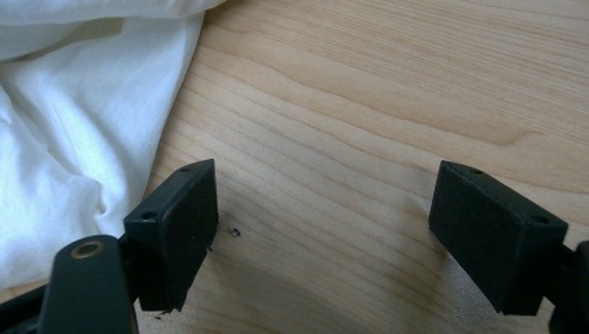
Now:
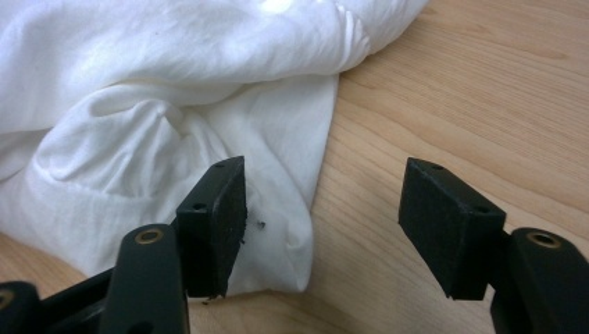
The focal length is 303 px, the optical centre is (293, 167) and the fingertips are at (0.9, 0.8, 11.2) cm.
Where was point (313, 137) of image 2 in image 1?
[155, 91]
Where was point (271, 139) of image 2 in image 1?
[92, 98]
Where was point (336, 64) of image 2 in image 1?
[190, 4]
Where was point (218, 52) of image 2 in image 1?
out of view
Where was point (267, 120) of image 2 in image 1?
[92, 76]
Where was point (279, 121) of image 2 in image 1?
[112, 77]
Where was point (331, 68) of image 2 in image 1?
[183, 9]
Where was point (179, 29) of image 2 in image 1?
out of view
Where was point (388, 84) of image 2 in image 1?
[262, 26]
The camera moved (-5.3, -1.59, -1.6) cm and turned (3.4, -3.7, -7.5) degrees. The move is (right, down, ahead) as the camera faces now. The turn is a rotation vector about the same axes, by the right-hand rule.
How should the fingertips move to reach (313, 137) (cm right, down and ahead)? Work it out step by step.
In image 1: (155, 91)
Lens distortion: small
Corrected for the turn = (155, 91) rotated by (-3.4, 3.7, 7.5) degrees = (189, 96)
Parallax in x = 189 - 313 = -124 px
Pixels from centre = 189 - 293 = -104 px
Depth = (focal length * move right - pixels from centre * move ahead) / parallax = (303 * (-5.3) - (-104) * (-1.6)) / (-124) = (-1605.9 - 166.4) / (-124) = -1772.3 / (-124) = 14.3 cm
Right of the camera = (x - centre x) * depth / focal length = (313 - 293) * 14.3 / 303 = 0.9 cm
Down from the camera = (y - centre y) * depth / focal length = (137 - 167) * 14.3 / 303 = -1.4 cm
Offset = (right, down, depth) - fingertips = (0.9, -1.4, 14.3) - (0.9, 0.8, 11.2) = (0.0, -2.2, 3.1) cm
Between the fingers? no
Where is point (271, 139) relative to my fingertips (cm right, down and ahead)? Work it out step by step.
In image 1: (92, 98)
Lens distortion: small
Corrected for the turn = (92, 98) rotated by (-3.4, 3.7, 7.5) degrees = (130, 96)
Parallax in x = 130 - 271 = -141 px
Pixels from centre = 130 - 293 = -163 px
Depth = (focal length * move right - pixels from centre * move ahead) / parallax = (303 * (-5.3) - (-163) * (-1.6)) / (-141) = (-1605.9 - 260.8) / (-141) = -1866.7 / (-141) = 13.2 cm
Right of the camera = (x - centre x) * depth / focal length = (271 - 293) * 13.2 / 303 = -1.0 cm
Down from the camera = (y - centre y) * depth / focal length = (139 - 167) * 13.2 / 303 = -1.2 cm
Offset = (right, down, depth) - fingertips = (-1.0, -1.2, 13.2) - (0.9, 0.8, 11.2) = (-1.9, -2.0, 2.0) cm
Between the fingers? no
